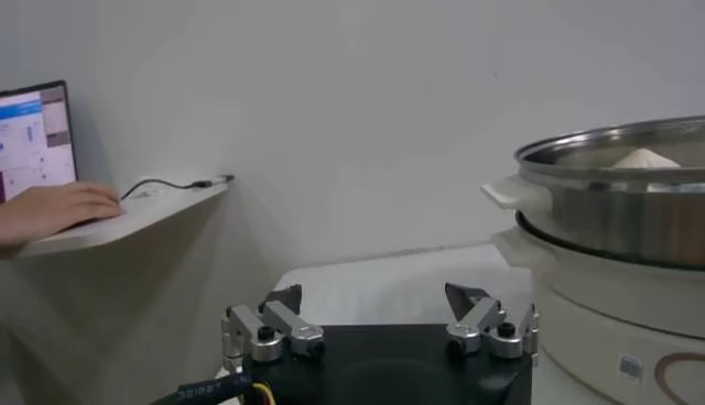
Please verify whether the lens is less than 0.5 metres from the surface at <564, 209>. Yes.
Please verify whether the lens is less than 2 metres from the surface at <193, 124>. Yes.
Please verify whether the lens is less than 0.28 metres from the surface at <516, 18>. No.
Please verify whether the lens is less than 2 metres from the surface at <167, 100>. Yes.
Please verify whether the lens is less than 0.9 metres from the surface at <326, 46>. Yes.
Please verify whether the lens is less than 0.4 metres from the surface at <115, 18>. No.
